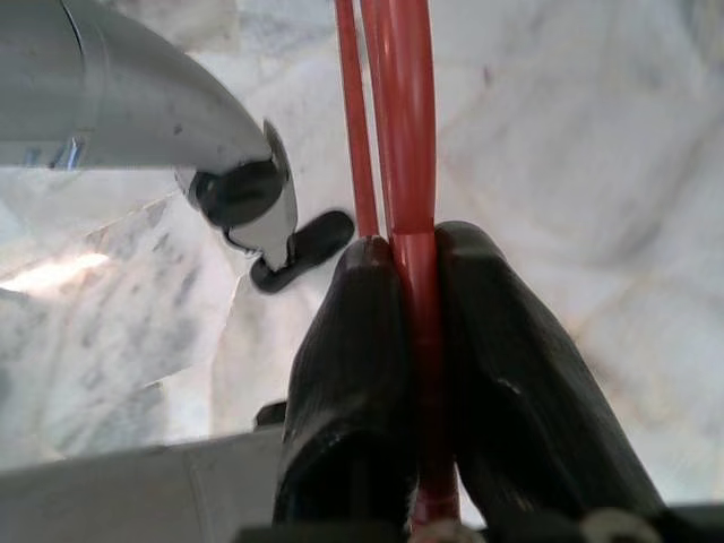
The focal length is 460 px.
What's the distance from my viewpoint to the red bar near (414,283) (centimeters)? 7.2
Between the surface at (278,167) and the red bar near (414,283), what's the distance (centimeters)? 37.0
distance camera the surface at (118,40)
Give it in centimeters. 25.4
In this picture, how far from the camera is the surface at (275,361) (centimeters)? 74.3
From this vantage point, how far off is the surface at (269,332) (centimeters)? 75.5
